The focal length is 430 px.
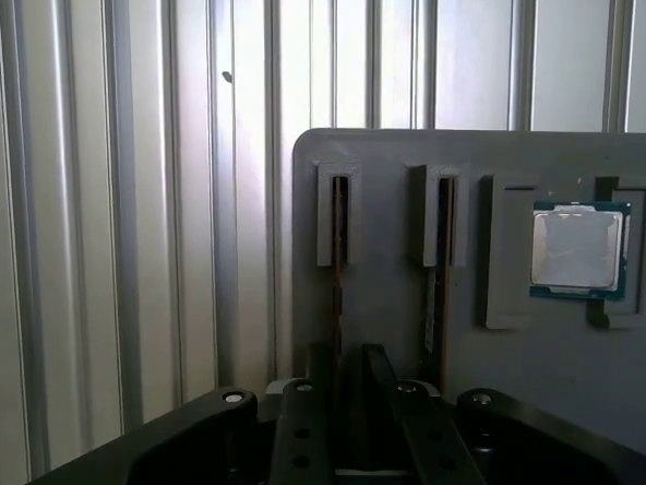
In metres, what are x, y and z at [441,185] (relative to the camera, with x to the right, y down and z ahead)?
(0.041, -0.020, 0.149)

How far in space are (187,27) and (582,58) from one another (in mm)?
157

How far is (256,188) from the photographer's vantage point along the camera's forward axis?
0.563 feet

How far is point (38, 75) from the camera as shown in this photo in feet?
0.537

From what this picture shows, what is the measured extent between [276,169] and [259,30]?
0.054 meters

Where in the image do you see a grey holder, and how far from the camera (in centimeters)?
[392, 158], 16.4 centimeters

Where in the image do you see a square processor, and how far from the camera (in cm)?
[576,248], 16.3 cm

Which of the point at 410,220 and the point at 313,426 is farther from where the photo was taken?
the point at 410,220

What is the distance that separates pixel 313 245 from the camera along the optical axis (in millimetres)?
166

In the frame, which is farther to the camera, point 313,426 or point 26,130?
point 26,130

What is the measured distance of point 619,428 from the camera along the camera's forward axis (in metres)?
0.180

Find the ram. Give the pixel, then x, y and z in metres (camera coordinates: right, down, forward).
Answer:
(339,235), at (0.006, -0.002, 0.151)

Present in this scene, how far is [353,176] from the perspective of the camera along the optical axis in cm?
14.7

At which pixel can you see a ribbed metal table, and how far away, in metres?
[96, 212], 0.170 metres

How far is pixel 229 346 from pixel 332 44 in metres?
0.128

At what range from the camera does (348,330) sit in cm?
16.9

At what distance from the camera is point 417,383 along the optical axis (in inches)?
4.85

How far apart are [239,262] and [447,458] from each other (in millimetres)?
114

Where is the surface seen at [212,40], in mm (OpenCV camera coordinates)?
(-43, -78, 165)

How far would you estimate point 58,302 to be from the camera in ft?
0.567
